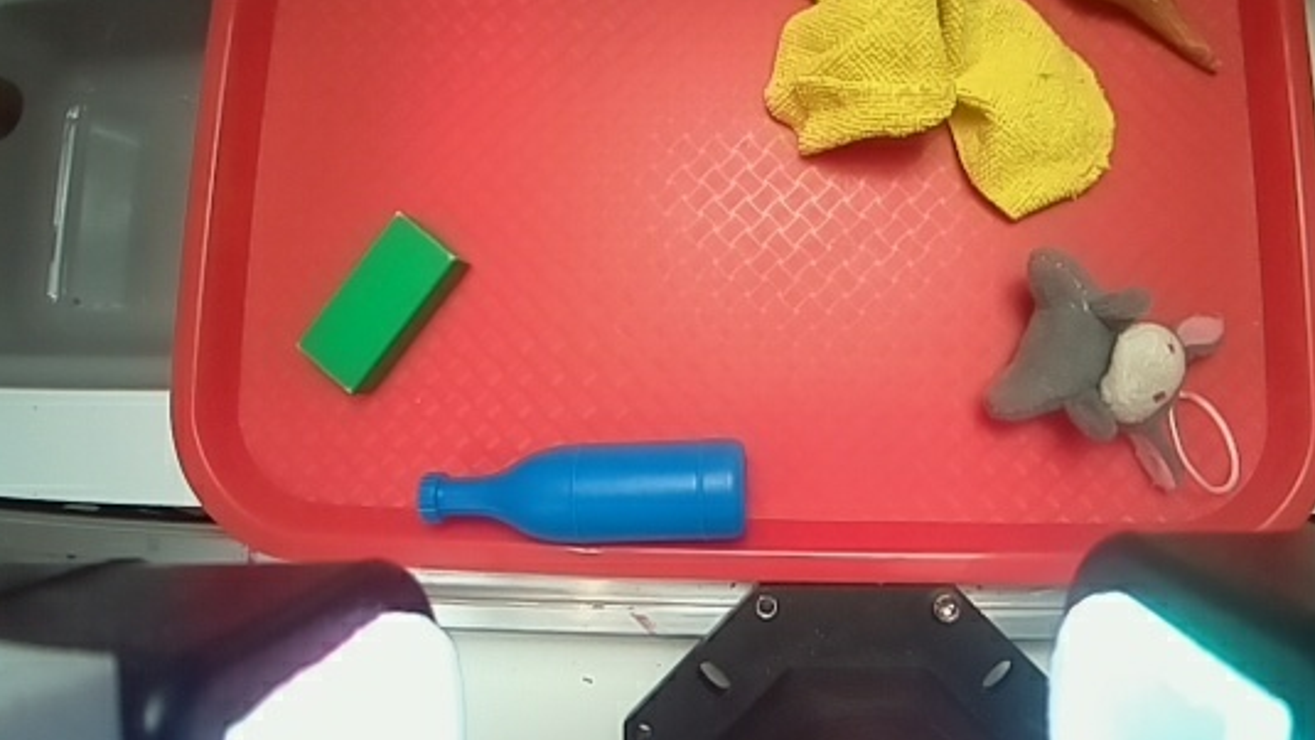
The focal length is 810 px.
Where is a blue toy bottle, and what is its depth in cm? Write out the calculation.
Position in the image: (593, 492)
Endpoints: (418, 502), (745, 490)
Apparent span = sqrt((745 - 418)**2 + (502 - 490)**2) = 327 px
True span ~ 11.4 cm
Distance = focal length * true span / apparent span = 810 * 11.4 / 327 = 28.2 cm
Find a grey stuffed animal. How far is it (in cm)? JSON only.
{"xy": [1099, 352], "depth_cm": 26.6}
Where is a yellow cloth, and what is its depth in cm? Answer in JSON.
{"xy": [945, 60], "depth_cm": 26.9}
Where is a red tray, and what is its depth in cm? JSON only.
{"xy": [578, 60], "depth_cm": 31.4}
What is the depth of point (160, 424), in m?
0.310
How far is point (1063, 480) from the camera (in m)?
0.292
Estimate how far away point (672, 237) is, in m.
0.306
